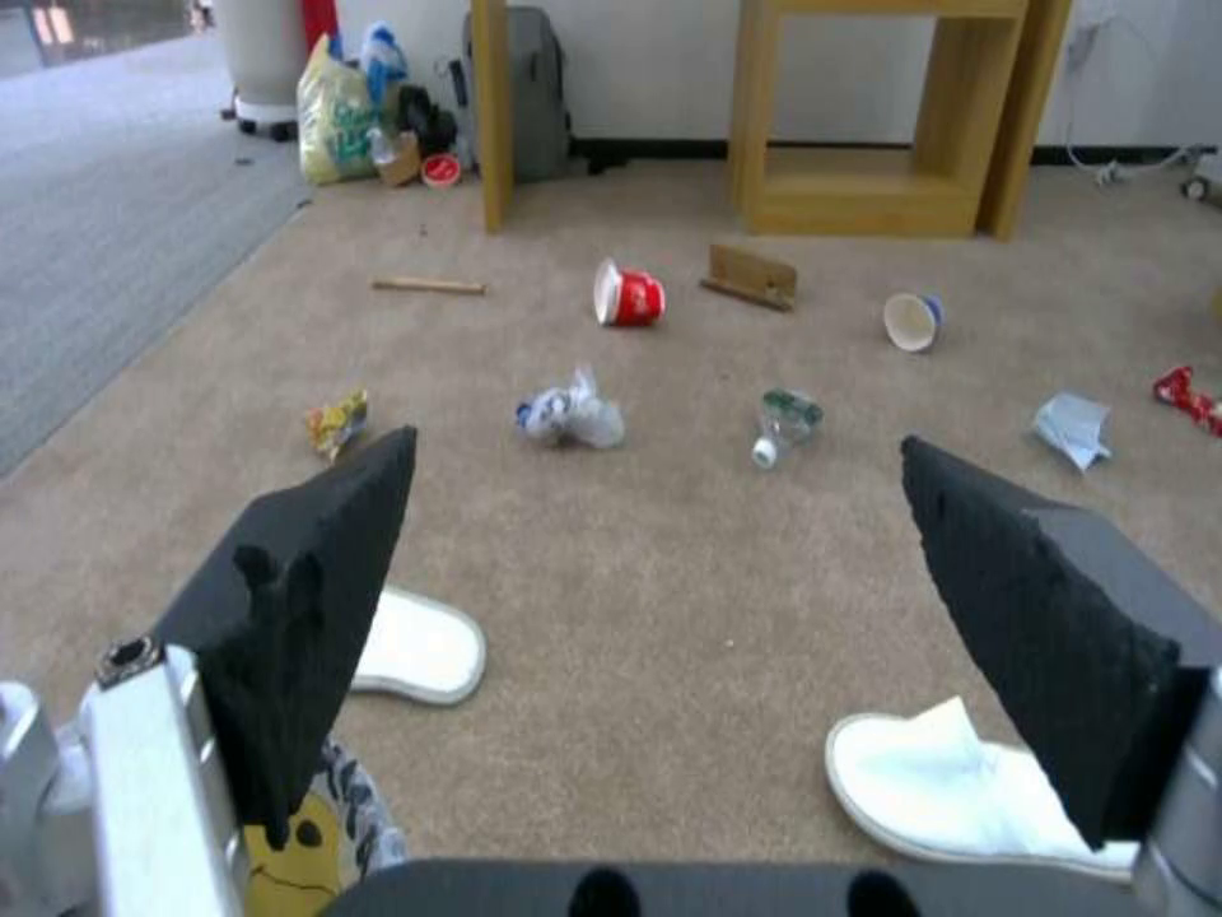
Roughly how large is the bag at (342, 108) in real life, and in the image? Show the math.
Physical size ≈ 23.4 cm
Edges: (299, 111), (375, 107)
Size in pixels = √((375 - 299)² + (111 - 107)²) = 76 px
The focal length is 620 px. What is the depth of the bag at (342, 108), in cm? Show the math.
Depth = focal length · physical size / size in pixels = 620 · 23.4 / 76 = 190.9 cm
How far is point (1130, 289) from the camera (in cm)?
135.4
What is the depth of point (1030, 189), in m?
1.871
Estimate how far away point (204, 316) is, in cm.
122.7
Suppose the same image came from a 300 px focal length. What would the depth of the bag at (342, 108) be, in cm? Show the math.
Depth = focal length · physical size / size in pixels = 300 · 23.4 / 76 = 92.4 cm
